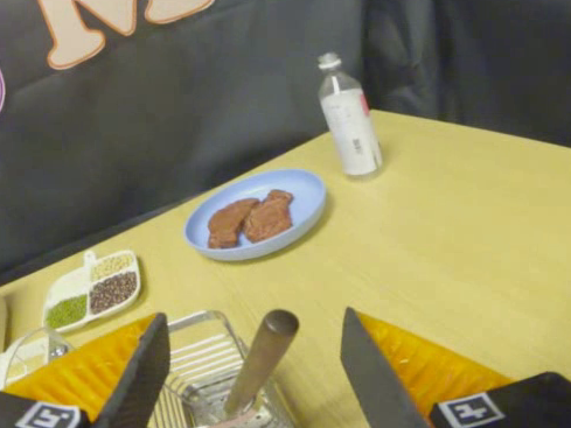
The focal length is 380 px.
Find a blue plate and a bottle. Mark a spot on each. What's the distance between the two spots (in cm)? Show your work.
Blue plate: pixel (298, 181), depth ≈ 57.5 cm
Bottle: pixel (345, 103), depth ≈ 49.7 cm
Offset across the image ≈ 13.4 cm
Depth offset = 57.5 - 49.7 = 7.8 cm
Straight-line distance = sqrt(offset across the image^2 + depth offset^2) = sqrt(13.4^2 + 7.8^2) = 15.5 cm
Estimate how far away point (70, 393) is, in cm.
7.9
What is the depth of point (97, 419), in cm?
6.9
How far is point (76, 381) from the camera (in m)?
0.09
